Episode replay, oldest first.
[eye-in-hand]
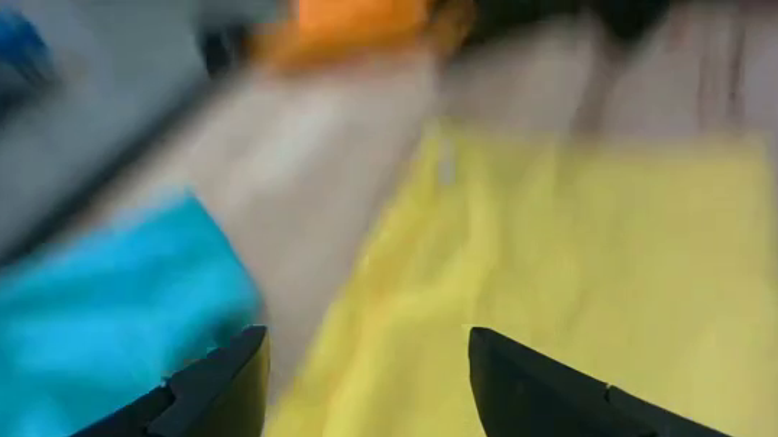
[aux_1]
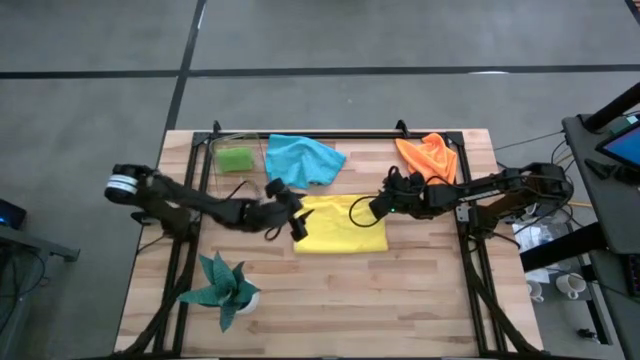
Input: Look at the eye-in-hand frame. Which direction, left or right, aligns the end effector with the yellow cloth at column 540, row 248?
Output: right
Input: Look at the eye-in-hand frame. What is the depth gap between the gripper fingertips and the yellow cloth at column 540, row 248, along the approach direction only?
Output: 0.158 m
